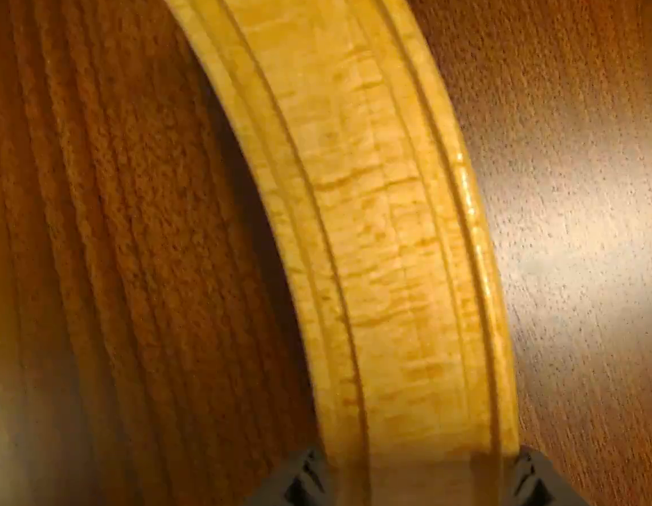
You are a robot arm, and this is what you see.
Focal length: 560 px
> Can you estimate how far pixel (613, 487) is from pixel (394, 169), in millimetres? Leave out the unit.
138
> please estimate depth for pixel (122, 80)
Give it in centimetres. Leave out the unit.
17.7
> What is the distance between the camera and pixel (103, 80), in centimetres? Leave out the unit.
17.7
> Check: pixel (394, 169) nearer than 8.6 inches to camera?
yes
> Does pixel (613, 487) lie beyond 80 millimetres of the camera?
yes
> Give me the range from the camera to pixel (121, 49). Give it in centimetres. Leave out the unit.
17.7
